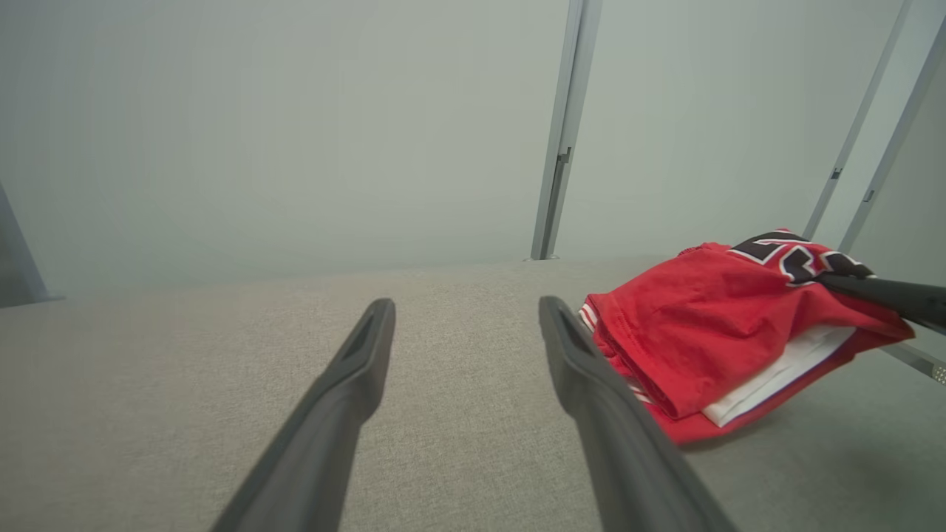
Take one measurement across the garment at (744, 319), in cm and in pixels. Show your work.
Real size ≈ 12.6 cm
Edges: (704, 244), (786, 399)
Size in pixels = √((786 - 704)² + (399 - 244)²) = 175 px
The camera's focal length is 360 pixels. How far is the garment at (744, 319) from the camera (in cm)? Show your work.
Depth = focal length × real size / size in pixels = 360 × 12.6 / 175 = 25.9 cm
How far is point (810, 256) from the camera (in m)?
0.26
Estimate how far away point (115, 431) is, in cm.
22.2
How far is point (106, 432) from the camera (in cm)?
22.0
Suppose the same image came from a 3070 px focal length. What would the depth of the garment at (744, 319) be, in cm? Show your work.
Depth = focal length × real size / size in pixels = 3070 × 12.6 / 175 = 221.0 cm
